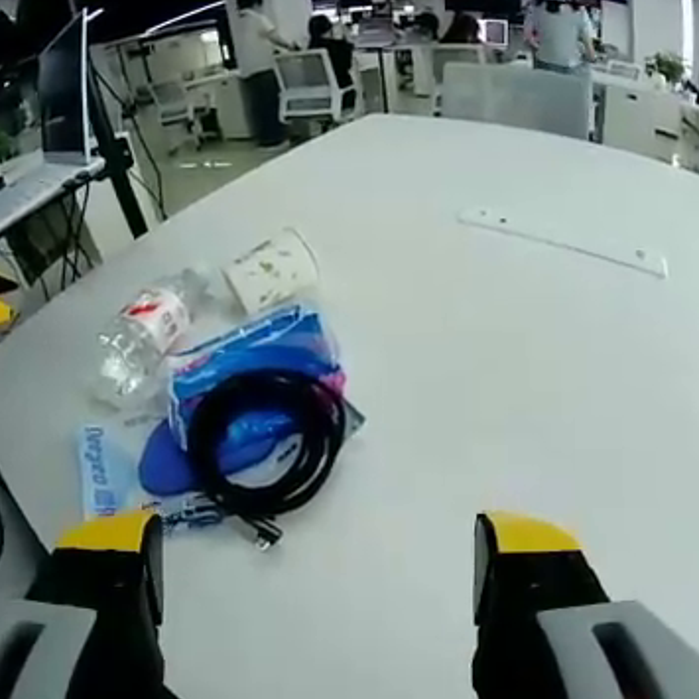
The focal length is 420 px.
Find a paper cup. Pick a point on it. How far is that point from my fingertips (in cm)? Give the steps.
Where the fingertips would meet: at (341, 501), depth ≈ 12.8 cm
Paper cup: at (276, 270), depth ≈ 39.2 cm
Ahead = object depth - fingertip depth = 39.2 - 12.8 = 26.4 cm
Right of the fingertips ≈ -4.0 cm
Down from the fingertips ≈ -11.4 cm
Total distance = sqrt(ahead^2 + right^2 + down^2) = sqrt(26.4^2 + (-4.0)^2 + (-11.4)^2) = 29.0 cm
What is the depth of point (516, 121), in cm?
93.5
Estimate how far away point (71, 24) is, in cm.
43.6
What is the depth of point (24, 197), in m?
0.50
